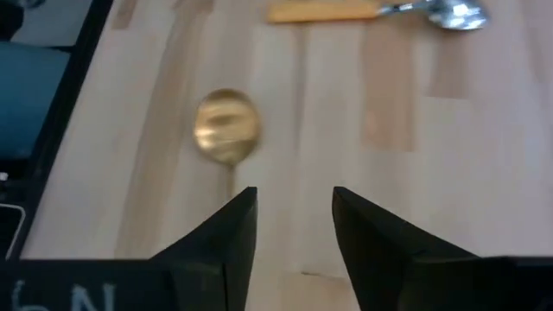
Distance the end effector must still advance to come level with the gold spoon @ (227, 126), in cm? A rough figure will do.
10 centimetres

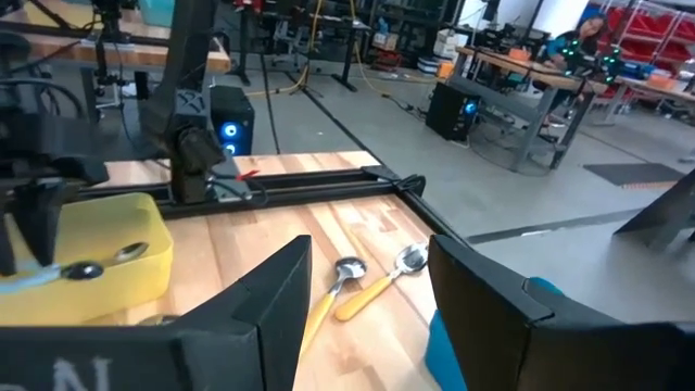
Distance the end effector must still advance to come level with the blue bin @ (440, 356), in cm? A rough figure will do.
17 centimetres

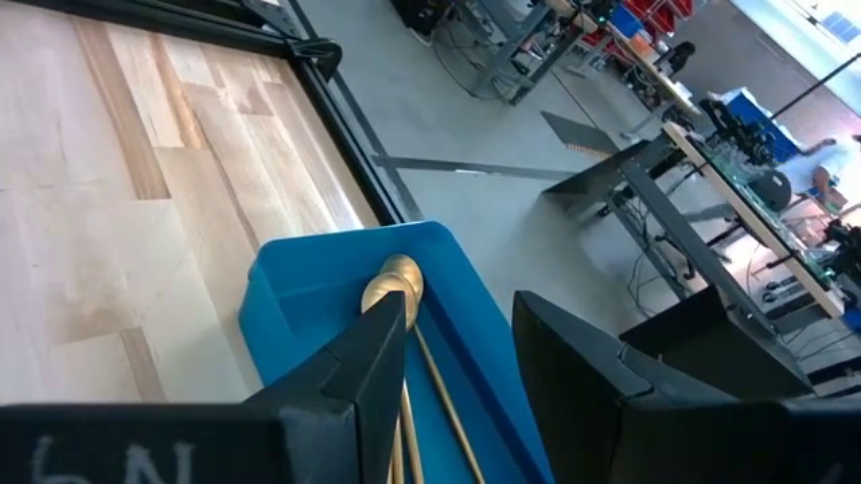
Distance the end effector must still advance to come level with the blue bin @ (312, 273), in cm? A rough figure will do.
20 centimetres

